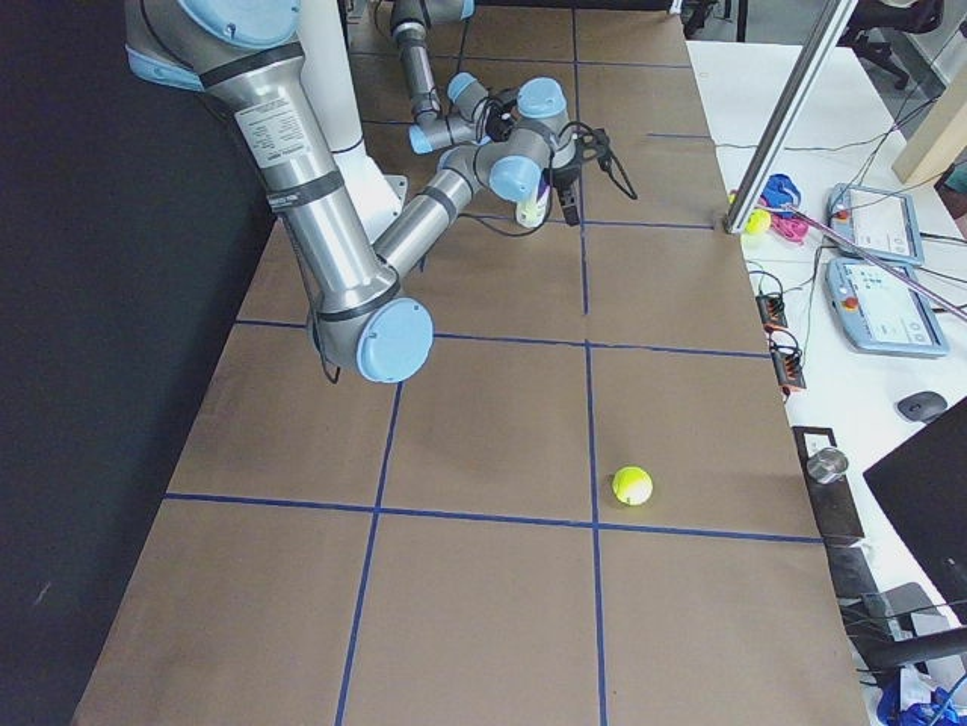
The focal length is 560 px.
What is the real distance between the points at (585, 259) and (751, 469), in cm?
61.2
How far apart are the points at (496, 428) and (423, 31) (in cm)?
112.5
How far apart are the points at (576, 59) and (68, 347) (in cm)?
177.2
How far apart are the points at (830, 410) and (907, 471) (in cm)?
36.1
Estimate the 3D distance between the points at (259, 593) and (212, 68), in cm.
79.2
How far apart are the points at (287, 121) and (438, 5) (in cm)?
114.0
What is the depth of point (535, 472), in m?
1.062
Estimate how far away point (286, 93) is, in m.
0.603
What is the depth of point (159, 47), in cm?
62.4
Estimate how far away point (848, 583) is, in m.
1.019
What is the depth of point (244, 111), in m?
0.602
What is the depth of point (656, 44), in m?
2.001
